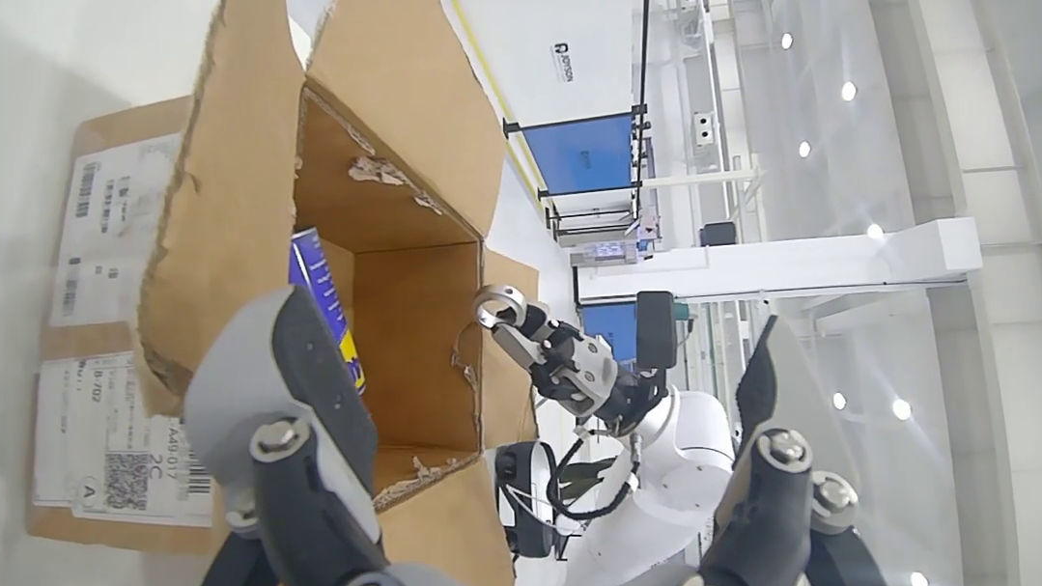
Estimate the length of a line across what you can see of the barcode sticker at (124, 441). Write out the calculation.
Actual span ≈ 7.9 cm
Opposite edges: (121, 519), (129, 353)
Span in pixels = √((129 - 121)² + (519 - 353)²) = 166 px
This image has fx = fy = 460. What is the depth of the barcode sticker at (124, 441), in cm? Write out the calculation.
Depth = focal length × actual span / span in pixels = 460 × 7.9 / 166 = 21.9 cm
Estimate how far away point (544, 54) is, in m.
2.846
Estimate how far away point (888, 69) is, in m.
4.790
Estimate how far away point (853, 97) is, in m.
5.169
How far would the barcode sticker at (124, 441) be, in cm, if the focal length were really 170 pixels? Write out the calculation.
Depth = focal length × actual span / span in pixels = 170 × 7.9 / 166 = 8.1 cm
